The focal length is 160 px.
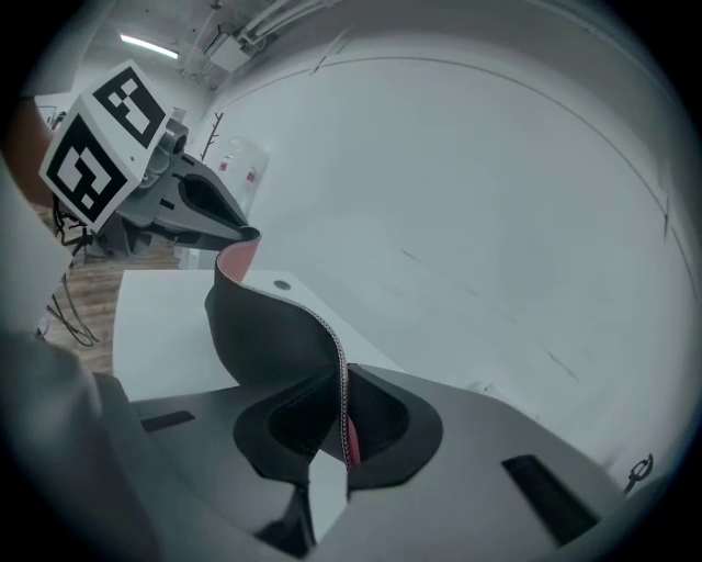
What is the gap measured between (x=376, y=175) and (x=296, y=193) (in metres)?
0.427

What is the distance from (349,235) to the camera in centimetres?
66.4

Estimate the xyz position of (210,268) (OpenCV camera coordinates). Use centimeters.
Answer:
(-100.1, -9.3, 96.0)

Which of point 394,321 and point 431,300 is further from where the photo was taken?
point 394,321

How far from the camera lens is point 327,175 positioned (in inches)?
27.07

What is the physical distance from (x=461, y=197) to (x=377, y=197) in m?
0.304

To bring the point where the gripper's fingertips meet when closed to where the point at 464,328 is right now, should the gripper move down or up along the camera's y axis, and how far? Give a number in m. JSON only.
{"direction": "down", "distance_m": 0.110}

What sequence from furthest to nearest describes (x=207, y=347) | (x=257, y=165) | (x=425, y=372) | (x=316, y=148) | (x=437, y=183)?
(x=257, y=165) > (x=316, y=148) > (x=425, y=372) > (x=437, y=183) > (x=207, y=347)

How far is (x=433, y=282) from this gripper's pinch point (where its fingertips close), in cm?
52.1

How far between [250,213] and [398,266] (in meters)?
1.017

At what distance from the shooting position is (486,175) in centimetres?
41.6

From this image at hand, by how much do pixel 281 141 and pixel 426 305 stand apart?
4.046ft

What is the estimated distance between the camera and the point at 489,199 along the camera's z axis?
424 millimetres

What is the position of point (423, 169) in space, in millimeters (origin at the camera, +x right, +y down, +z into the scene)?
(266, -411, 510)

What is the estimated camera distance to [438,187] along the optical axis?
497 mm

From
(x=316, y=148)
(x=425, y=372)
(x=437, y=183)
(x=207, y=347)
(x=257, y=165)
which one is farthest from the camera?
(x=257, y=165)

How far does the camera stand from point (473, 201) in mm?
451

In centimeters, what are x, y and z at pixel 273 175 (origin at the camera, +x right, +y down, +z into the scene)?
(-47.3, -64.8, 85.1)

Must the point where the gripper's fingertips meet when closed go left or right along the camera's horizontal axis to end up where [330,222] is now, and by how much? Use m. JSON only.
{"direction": "left", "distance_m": 0.084}

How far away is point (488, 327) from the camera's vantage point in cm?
45.6

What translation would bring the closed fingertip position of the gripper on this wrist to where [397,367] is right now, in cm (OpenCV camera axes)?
(14.6, 20.6, 35.0)

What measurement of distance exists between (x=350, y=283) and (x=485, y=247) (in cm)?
51.2

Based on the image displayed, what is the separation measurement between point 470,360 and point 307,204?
95.2cm

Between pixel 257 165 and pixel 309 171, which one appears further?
pixel 257 165

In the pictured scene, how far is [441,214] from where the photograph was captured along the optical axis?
0.504 meters

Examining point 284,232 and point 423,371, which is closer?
point 423,371

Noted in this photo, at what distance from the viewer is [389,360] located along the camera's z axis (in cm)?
46.9
